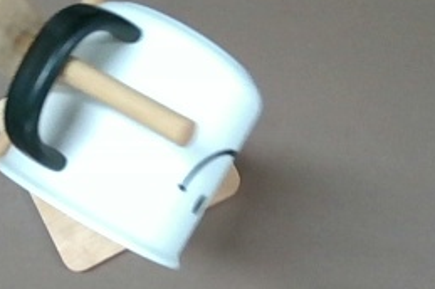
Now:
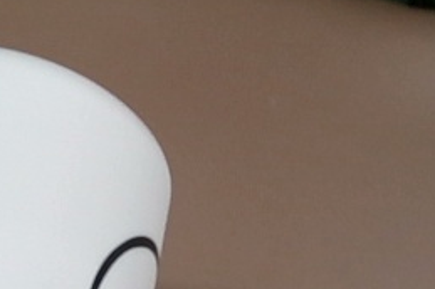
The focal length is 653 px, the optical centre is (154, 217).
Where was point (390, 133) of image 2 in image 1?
out of view
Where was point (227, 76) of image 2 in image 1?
out of view
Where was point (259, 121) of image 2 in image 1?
out of view
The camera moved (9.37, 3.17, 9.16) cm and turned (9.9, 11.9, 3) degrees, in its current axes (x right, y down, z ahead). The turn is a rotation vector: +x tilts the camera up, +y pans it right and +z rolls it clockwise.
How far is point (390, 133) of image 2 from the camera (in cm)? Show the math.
Match in image 1: out of view, so can't triangulate
Depth ≈ 50.2 cm
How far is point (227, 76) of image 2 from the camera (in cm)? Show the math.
Match in image 1: out of view, so can't triangulate
Depth ≈ 49.9 cm
